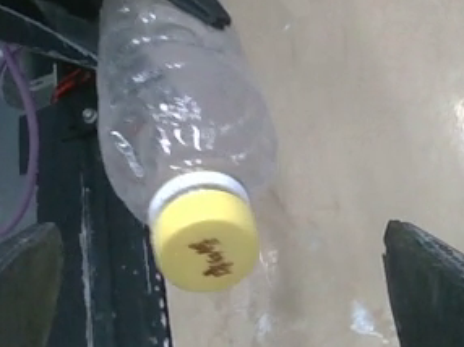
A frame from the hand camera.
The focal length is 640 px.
**Question:** Determine the physical width of the yellow cap. (Unit: millimeters) A rough figure will do.
**Answer:** 28 millimetres

**Question:** Grasp planning: width of the bottle located at x=187, y=133 in millimeters? A rough figure will do.
**Answer:** 61 millimetres

